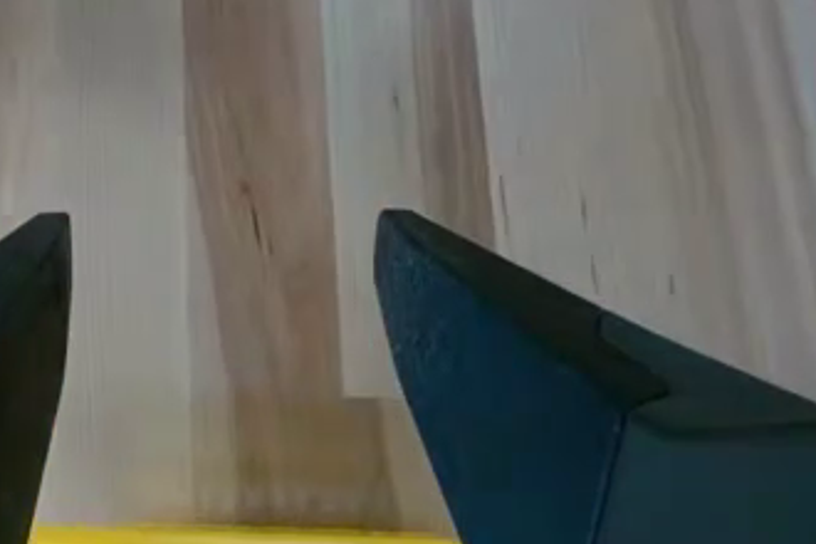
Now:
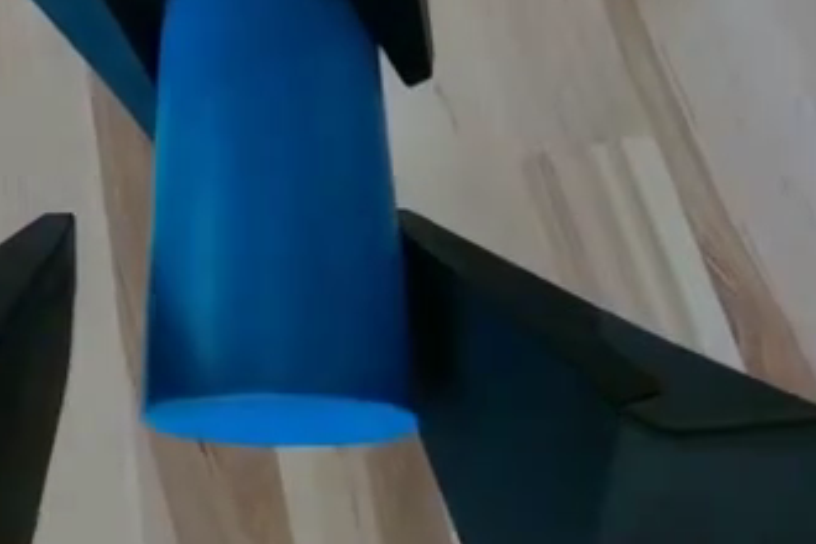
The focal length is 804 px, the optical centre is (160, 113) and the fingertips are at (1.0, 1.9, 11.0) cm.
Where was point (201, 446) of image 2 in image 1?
[256, 236]
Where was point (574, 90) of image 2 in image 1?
out of view
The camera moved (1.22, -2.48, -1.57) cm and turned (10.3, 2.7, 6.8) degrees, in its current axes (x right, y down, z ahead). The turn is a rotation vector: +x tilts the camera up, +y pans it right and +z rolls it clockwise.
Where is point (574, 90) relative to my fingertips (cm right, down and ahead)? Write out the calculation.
Same point in image 1: out of view, so can't triangulate
Estimated depth: about 25.4 cm
Right of the camera = (x - centre x) * depth / focal length = (574 - 160) * 25.4 / 804 = 13.1 cm
Down from the camera = (y - centre y) * depth / focal length = (90 - 113) * 25.4 / 804 = -0.7 cm
From the fingertips = (right, down, depth) - fingertips = (13.1, -0.7, 25.4) - (1.0, 1.9, 11.0) = (12.1, -2.6, 14.4) cm
Would closing now pinch that exact spot? no
